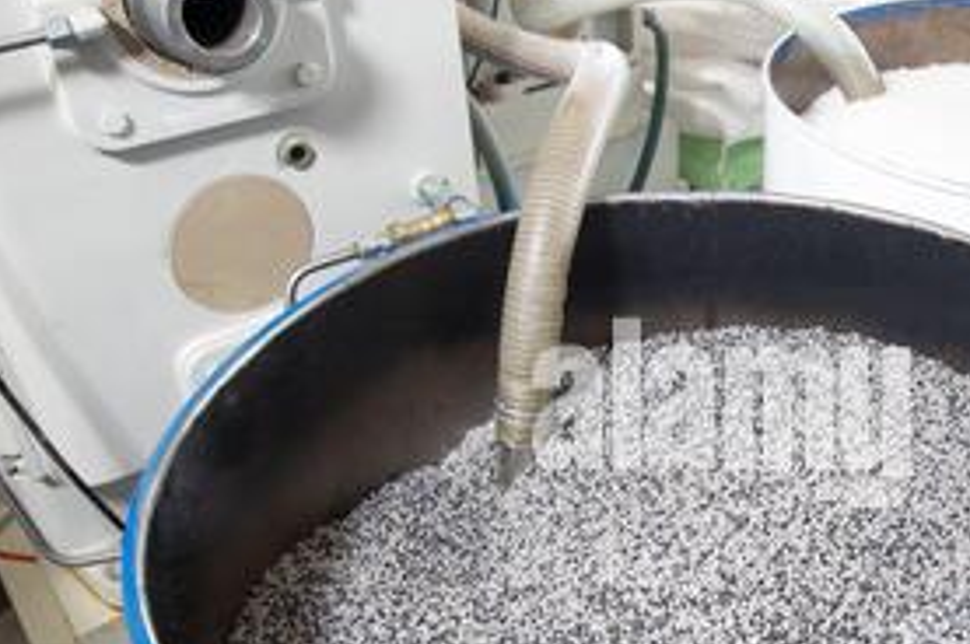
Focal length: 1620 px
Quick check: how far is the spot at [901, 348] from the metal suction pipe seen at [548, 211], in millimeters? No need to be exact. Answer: 326 mm.
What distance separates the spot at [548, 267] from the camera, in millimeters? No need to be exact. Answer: 1099 mm.
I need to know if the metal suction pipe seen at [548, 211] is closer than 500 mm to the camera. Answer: No.
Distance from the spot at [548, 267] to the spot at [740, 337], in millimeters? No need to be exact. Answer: 248 mm.
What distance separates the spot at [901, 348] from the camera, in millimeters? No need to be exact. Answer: 1273 mm.
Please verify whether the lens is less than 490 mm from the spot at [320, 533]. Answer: No.
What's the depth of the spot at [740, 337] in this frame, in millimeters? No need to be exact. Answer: 1306 mm.
